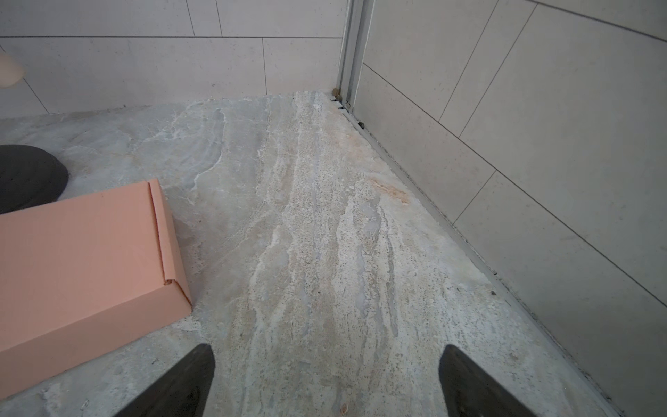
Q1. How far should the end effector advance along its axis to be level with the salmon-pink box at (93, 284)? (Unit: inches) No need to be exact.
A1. 2 inches ahead.

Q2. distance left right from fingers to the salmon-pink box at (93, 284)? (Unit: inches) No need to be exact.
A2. Something like 5 inches to the left.

